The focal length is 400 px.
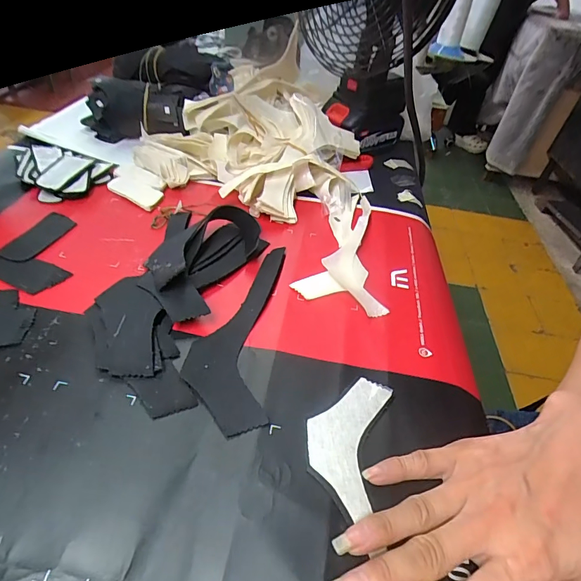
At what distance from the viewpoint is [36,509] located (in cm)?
20.7

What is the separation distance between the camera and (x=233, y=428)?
9.87 inches

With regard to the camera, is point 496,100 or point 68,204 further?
point 496,100

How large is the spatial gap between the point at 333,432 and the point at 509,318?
4.581ft

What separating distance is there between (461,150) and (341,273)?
258.4 centimetres

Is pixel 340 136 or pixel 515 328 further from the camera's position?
pixel 515 328

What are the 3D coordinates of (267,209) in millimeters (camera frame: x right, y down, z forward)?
(-23, -83, 409)

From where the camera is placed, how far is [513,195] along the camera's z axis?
2.094 metres

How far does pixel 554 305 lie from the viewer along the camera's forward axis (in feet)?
4.949

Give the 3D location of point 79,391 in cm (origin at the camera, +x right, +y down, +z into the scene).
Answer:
(-13.5, 6.5, 25.6)

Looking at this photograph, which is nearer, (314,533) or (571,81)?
(314,533)

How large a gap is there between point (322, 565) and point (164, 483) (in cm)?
9.5

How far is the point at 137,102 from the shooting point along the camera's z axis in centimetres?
50.5

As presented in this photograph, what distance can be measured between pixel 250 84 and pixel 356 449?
489 mm

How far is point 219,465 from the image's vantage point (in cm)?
23.4

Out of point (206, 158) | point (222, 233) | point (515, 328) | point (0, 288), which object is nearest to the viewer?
point (0, 288)

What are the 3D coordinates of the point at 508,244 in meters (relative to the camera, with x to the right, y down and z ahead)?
(0.971, -0.205, 1.770)

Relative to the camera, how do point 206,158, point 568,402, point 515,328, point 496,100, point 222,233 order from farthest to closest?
point 496,100, point 515,328, point 206,158, point 222,233, point 568,402

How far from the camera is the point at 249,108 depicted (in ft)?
1.555

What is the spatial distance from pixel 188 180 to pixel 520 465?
397mm

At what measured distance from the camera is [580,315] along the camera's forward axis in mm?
1503

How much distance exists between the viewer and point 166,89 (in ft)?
1.722

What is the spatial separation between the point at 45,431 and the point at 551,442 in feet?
0.959
